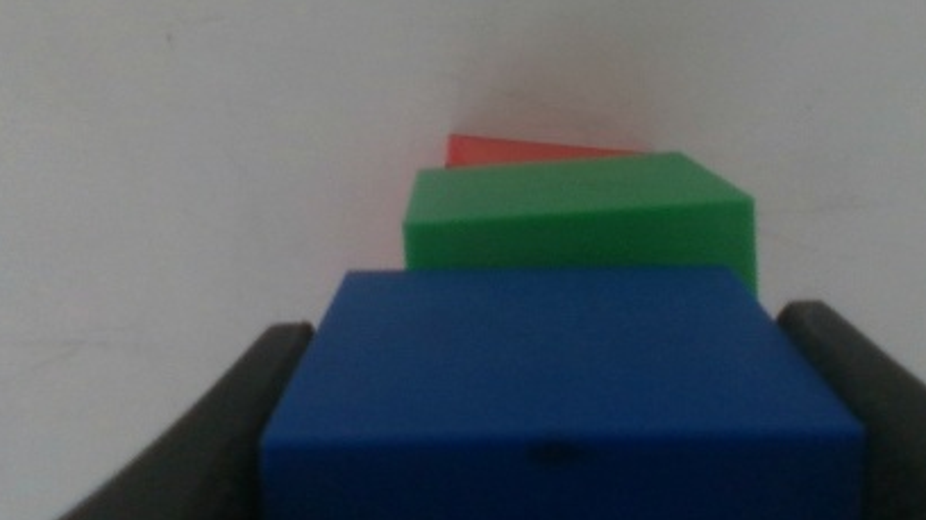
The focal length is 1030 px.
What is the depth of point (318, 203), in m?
0.241
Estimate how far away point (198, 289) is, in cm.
24.1
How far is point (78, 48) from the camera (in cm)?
23.4
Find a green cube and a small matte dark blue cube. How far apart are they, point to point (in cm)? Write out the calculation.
Green cube: pixel (511, 200), depth: about 18.1 cm
Small matte dark blue cube: pixel (520, 405), depth: about 10.3 cm
Gap across the image: about 1.6 cm
Depth gap = 18.1 - 10.3 = 7.8 cm
Straight-line distance = sqrt(gap across the image^2 + depth gap^2) = sqrt(1.6^2 + 7.8^2) = 8.0 cm
